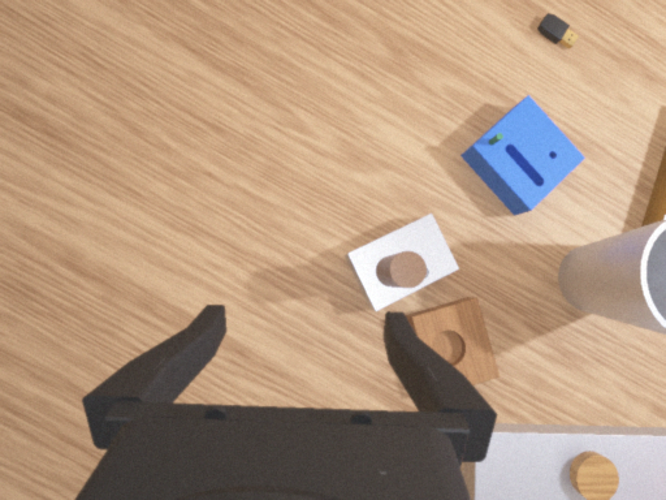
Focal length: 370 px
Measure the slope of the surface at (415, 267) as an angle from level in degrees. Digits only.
0

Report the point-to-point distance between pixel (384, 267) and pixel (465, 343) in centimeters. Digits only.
9.6

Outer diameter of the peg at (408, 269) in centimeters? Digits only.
2.4

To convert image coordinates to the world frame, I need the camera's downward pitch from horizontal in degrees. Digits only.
83

